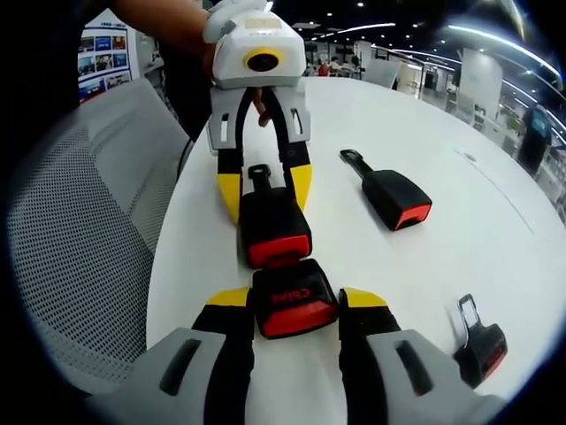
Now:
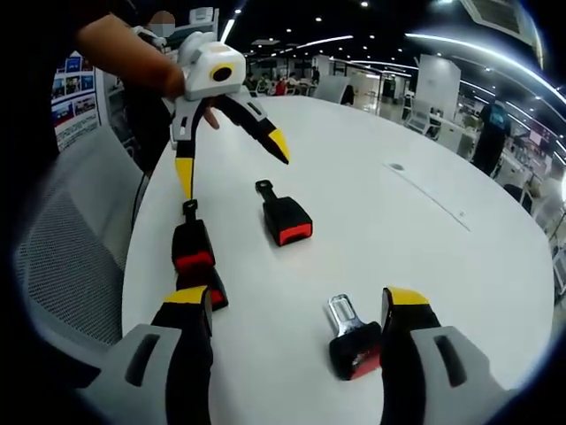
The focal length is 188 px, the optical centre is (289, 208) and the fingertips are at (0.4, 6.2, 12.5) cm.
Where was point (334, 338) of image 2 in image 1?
[464, 346]
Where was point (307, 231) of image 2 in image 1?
[422, 214]
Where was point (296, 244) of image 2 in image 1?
[410, 230]
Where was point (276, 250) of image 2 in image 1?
[388, 235]
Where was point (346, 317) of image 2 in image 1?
[471, 321]
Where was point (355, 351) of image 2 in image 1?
[481, 359]
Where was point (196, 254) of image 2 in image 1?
[281, 239]
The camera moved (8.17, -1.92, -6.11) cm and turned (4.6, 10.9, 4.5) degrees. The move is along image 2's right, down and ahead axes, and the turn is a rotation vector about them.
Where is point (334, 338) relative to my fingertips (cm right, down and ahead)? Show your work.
Same point in image 1: (464, 346)
Lens distortion: too large to triangulate
Estimated depth ≈ 13.2 cm
Right of the camera ≈ 4.0 cm
Down from the camera ≈ 11.5 cm
From the fingertips = (right, down, depth) − fingertips = (4.0, 11.5, 13.2) − (0.4, 6.2, 12.5) = (3.6, 5.3, 0.7) cm
If I closed now, would that point be between the fingertips? no
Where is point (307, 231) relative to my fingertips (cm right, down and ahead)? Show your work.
Same point in image 1: (422, 214)
Lens distortion: too large to triangulate
Estimated depth ≈ 24.1 cm
Right of the camera = (x − centre x) × depth ÷ focal length = (307 − 289) × 24.1 ÷ 188 = 2.3 cm
Down from the camera = (y − centre y) × depth ÷ focal length = (231 − 208) × 24.1 ÷ 188 = 2.9 cm
From the fingertips = (right, down, depth) − fingertips = (2.3, 2.9, 24.1) − (0.4, 6.2, 12.5) = (1.9, -3.3, 11.6) cm
If I closed now, would that point be between the fingertips? no
